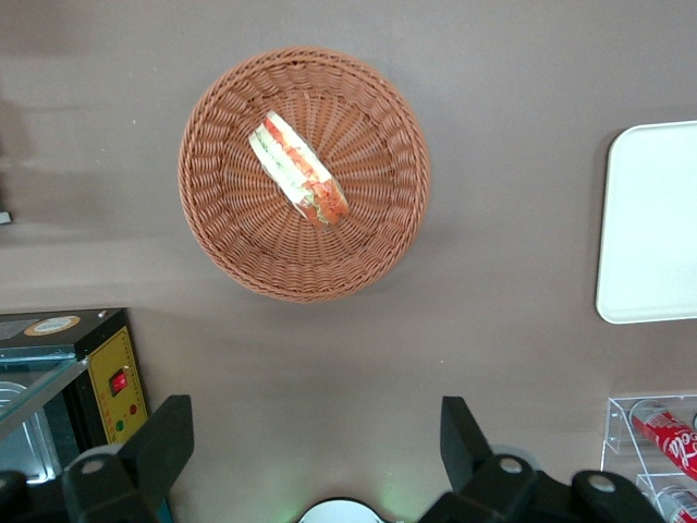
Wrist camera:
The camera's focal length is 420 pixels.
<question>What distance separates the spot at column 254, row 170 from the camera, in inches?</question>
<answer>21.0 inches</answer>
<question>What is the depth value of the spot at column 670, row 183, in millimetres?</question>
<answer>544 millimetres</answer>
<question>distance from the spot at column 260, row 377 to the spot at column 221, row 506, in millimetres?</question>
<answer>255 millimetres</answer>
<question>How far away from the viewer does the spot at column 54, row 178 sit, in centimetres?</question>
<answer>55.0 centimetres</answer>
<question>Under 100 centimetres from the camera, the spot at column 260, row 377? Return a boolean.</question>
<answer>True</answer>
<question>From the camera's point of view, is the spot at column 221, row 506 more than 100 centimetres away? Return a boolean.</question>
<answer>False</answer>
